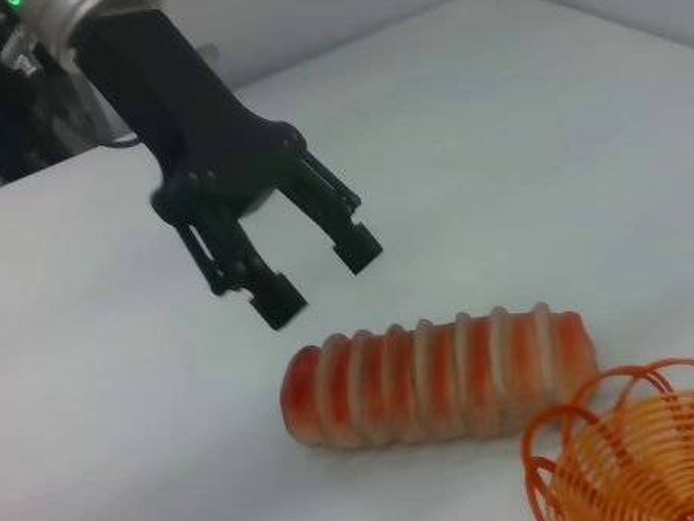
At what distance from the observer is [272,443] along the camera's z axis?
51.5cm

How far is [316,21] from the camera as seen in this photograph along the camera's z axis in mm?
963

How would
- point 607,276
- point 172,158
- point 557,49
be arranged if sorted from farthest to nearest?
1. point 557,49
2. point 607,276
3. point 172,158

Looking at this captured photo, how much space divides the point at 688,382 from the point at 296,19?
62.8 centimetres

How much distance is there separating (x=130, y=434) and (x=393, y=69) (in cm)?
46.8

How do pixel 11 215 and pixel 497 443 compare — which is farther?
pixel 11 215

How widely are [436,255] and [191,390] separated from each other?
175 millimetres

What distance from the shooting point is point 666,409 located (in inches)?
15.74

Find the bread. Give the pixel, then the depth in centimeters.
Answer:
(443, 374), 44.8 centimeters

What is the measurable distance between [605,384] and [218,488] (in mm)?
208

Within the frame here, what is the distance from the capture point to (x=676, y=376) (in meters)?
0.450

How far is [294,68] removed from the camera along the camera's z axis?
3.208 feet

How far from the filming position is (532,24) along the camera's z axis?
0.888 metres

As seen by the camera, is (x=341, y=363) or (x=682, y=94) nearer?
(x=341, y=363)

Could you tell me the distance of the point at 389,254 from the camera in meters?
0.626

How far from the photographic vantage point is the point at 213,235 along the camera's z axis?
36.9cm

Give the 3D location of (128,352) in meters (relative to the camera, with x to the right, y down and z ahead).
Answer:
(-0.143, 0.061, 0.633)

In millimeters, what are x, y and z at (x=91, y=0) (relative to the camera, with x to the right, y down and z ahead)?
(-99, -101, 384)
